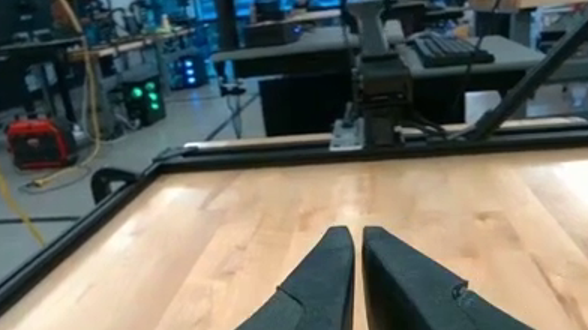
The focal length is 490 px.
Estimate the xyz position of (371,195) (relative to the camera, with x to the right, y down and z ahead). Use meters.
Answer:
(0.101, 0.040, 0.628)

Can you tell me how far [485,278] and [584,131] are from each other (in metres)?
0.44

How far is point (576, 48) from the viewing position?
2.256ft

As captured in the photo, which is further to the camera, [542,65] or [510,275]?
[542,65]

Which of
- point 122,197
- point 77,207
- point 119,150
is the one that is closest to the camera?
point 122,197

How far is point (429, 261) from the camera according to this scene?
8.6cm

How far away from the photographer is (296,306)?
70 mm

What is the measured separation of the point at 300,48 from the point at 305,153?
17.97 inches

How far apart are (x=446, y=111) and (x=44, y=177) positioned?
3.75 meters

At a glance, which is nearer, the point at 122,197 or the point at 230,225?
the point at 230,225

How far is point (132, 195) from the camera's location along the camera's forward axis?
72.2cm

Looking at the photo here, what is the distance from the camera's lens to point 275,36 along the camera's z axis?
3.961 ft

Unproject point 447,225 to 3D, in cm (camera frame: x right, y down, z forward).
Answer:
(16.9, 6.7, 52.4)

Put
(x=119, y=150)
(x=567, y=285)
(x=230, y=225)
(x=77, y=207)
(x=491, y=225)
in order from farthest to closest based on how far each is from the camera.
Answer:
(x=119, y=150) > (x=77, y=207) > (x=230, y=225) > (x=491, y=225) > (x=567, y=285)

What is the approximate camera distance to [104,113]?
4.88 meters

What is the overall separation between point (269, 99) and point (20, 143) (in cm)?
362.0

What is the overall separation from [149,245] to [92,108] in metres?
4.60

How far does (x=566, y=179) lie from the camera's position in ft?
1.99

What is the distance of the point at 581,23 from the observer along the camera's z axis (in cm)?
67.8

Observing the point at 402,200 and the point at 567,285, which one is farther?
the point at 402,200

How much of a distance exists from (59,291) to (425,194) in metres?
0.43

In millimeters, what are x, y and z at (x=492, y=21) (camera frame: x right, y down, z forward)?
(981, -706, 2362)

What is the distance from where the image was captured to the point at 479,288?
40.9 cm
